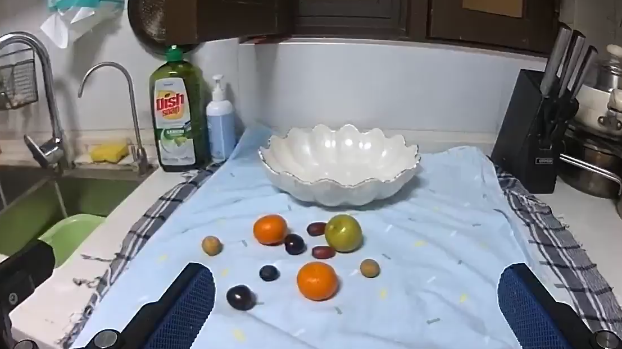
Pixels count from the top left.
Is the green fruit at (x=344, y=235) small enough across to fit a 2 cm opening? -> No.
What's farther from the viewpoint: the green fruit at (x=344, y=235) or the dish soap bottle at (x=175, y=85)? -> The dish soap bottle.
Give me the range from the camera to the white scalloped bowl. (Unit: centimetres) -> 68.7 cm.
